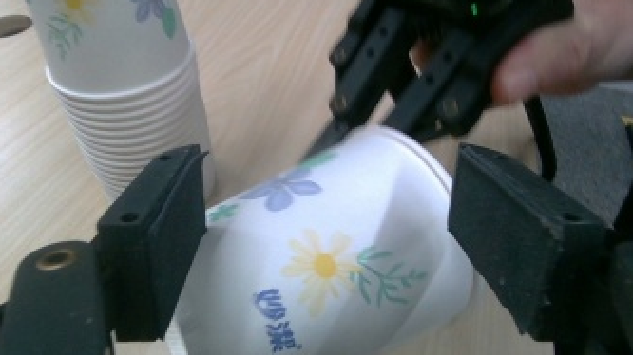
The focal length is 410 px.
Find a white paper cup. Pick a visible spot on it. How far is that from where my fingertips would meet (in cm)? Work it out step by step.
Where the fingertips would meet: at (322, 173), depth ≈ 11.4 cm
White paper cup: at (333, 272), depth ≈ 8.8 cm
Ahead = object depth - fingertip depth = 8.8 - 11.4 = -2.6 cm
Right of the fingertips ≈ 0.0 cm
Down from the fingertips ≈ 1.9 cm
Distance = √(ahead² + right² + down²) = √((-2.6)² + 0.0² + 1.9²) = 3.2 cm
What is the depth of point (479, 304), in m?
0.221
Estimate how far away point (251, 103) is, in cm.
34.2
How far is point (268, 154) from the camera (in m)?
0.301
